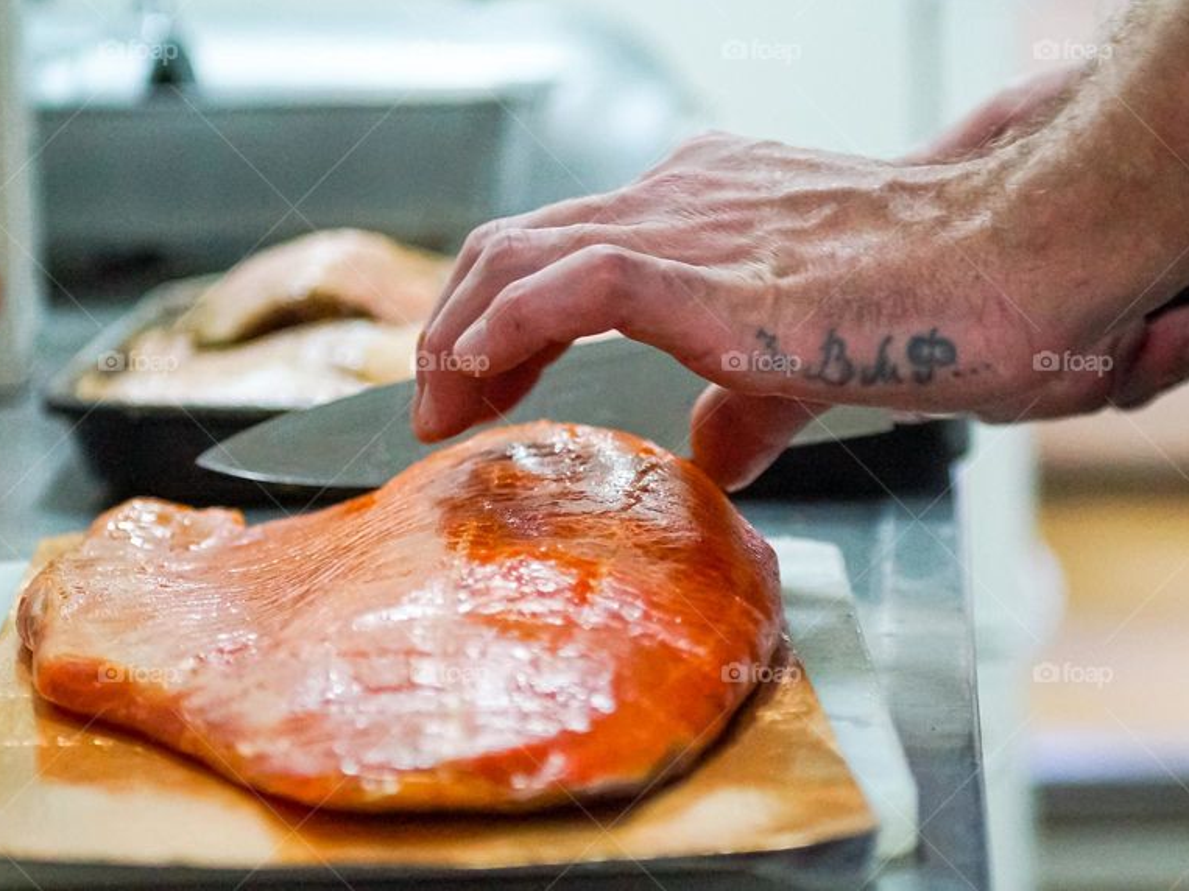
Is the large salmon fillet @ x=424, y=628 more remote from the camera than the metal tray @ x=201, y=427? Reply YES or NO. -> NO
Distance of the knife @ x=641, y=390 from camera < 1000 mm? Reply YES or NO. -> YES
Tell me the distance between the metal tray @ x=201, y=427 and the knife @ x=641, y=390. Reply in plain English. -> I get 146 mm.
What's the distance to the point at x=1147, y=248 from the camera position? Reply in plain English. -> Around 632 mm.
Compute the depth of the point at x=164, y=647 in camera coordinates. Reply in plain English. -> That's 603 mm.
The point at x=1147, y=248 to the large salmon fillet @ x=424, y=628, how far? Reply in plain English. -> 209 mm or so.
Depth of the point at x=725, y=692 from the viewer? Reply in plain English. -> Around 582 mm.
